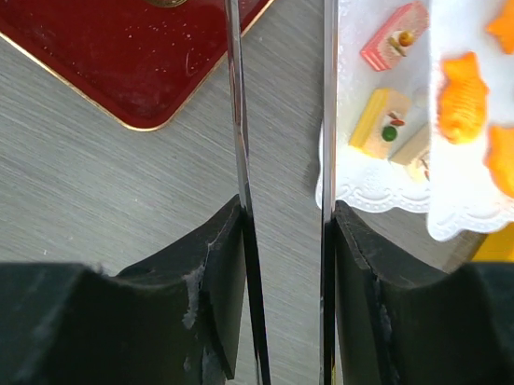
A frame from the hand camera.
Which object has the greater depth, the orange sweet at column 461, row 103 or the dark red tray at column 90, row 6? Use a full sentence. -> Between the orange sweet at column 461, row 103 and the dark red tray at column 90, row 6, the one lying at greater depth is the dark red tray.
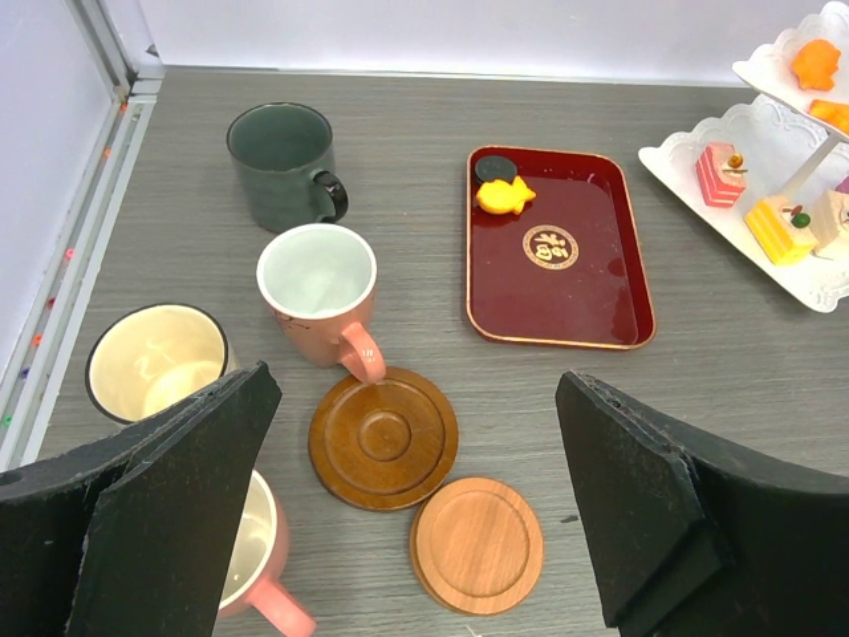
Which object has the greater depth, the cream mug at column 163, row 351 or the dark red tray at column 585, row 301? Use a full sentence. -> Between the cream mug at column 163, row 351 and the dark red tray at column 585, row 301, the one lying at greater depth is the dark red tray.
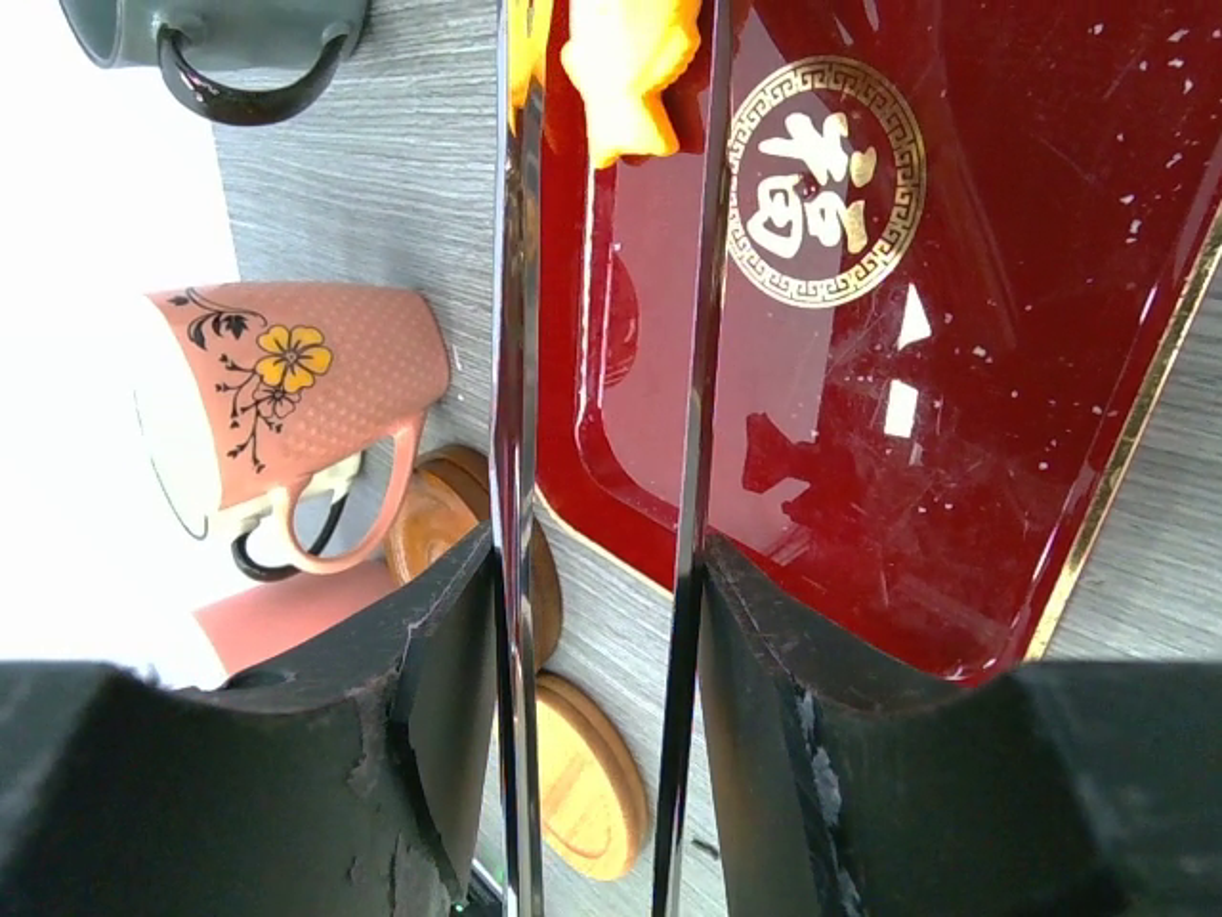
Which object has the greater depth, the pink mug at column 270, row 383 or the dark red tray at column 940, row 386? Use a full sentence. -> Between the pink mug at column 270, row 383 and the dark red tray at column 940, row 386, the one lying at greater depth is the pink mug.
